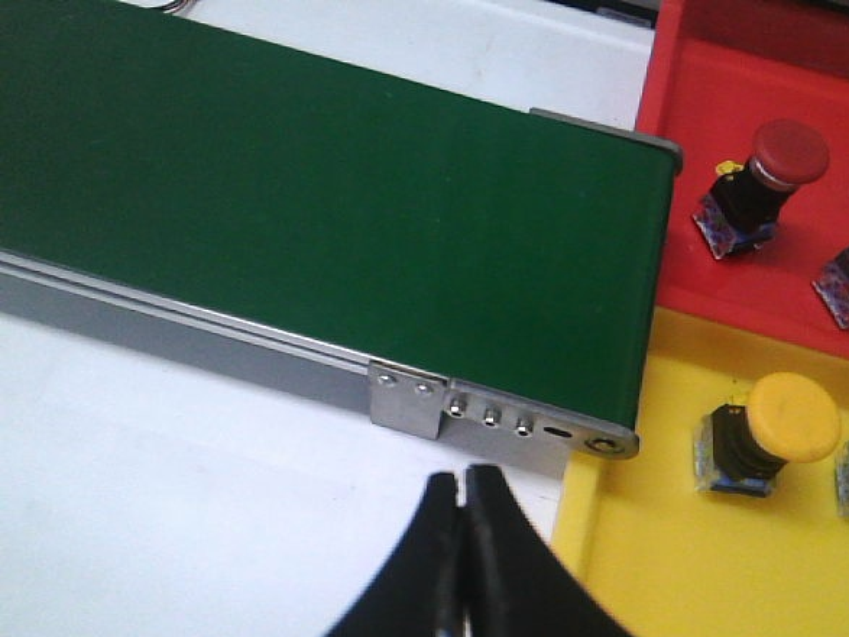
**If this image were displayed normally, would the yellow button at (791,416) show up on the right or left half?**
right

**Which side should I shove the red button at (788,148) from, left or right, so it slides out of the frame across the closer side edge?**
left

